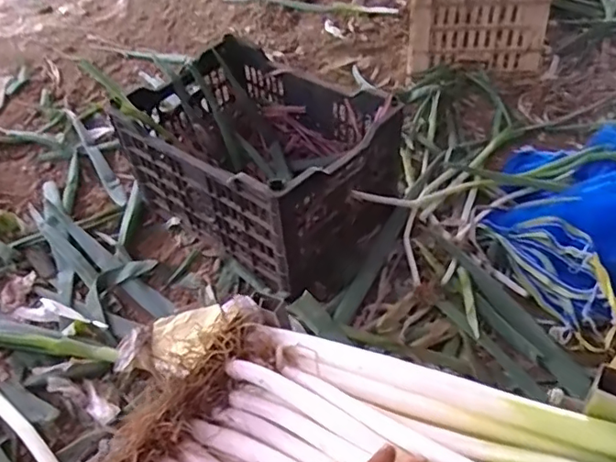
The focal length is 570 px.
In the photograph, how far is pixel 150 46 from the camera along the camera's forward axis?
5.936 ft

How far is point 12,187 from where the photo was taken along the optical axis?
122.5 centimetres

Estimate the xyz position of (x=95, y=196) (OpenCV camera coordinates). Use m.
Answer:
(-0.467, -0.076, 1.246)

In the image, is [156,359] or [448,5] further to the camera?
[448,5]

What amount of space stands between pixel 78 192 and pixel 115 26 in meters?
0.955

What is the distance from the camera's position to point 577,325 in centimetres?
92.0

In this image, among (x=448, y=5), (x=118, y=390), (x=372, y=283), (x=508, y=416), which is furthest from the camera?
(x=448, y=5)

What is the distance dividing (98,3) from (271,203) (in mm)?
1686

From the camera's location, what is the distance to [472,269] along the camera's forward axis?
1.018 m

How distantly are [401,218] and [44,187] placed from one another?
783 mm

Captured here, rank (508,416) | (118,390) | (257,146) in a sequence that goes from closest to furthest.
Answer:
(508,416) → (118,390) → (257,146)

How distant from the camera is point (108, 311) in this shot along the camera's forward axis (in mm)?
1029

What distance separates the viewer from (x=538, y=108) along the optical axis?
1374 mm

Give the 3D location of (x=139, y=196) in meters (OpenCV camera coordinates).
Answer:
(-0.357, -0.073, 1.200)

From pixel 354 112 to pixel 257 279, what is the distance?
0.370m

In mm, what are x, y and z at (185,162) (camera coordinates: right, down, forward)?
(-214, -119, 990)

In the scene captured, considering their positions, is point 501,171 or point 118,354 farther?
point 501,171

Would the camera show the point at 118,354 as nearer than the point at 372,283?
Yes

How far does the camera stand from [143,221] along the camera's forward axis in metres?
1.186

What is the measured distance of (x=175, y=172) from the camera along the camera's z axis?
1025mm

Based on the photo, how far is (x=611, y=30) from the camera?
1548mm

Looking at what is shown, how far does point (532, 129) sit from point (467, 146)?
0.178 metres

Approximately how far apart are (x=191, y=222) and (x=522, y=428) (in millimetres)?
797
